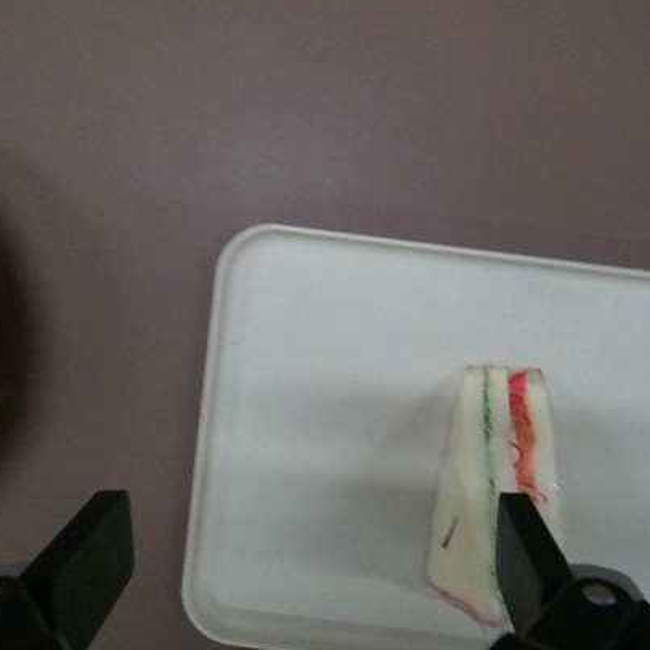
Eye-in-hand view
Could you work out how far sideways the hand must move to line up with the plastic-wrapped triangular white-bread sandwich at x=501, y=434? -> right 4in
Forward distance along the gripper's axis, fingertips to the plastic-wrapped triangular white-bread sandwich at x=501, y=434? -> 8in
